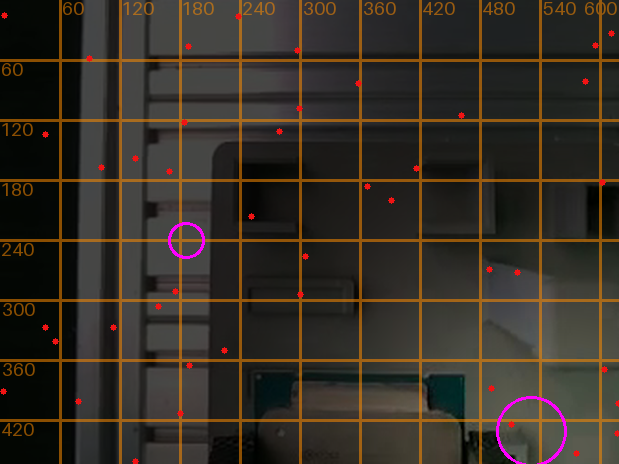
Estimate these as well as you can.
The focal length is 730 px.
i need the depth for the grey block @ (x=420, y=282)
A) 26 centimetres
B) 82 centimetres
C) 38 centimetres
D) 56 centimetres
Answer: C) 38 centimetres
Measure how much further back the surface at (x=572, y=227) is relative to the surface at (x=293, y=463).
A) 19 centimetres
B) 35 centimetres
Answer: A) 19 centimetres
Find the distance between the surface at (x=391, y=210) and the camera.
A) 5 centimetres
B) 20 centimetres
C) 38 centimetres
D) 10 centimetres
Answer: C) 38 centimetres
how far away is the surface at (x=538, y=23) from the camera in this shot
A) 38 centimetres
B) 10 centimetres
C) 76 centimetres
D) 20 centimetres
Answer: A) 38 centimetres
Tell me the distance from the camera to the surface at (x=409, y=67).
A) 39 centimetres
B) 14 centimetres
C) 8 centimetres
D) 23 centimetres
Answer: A) 39 centimetres
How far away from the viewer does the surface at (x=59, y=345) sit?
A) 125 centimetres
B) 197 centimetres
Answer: A) 125 centimetres
